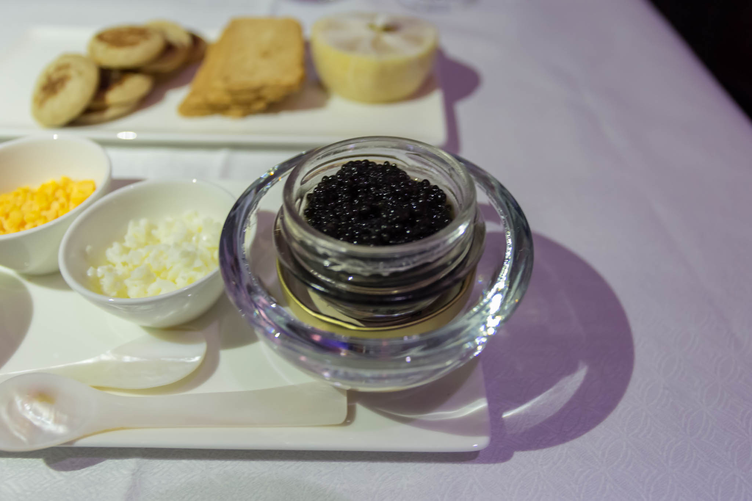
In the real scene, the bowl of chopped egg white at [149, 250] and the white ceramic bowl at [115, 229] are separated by 2.0 cm, point to point.
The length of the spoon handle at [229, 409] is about 7.3 cm.
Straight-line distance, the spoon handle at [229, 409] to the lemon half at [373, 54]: 20.3 cm.
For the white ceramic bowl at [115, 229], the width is 6.4 cm.
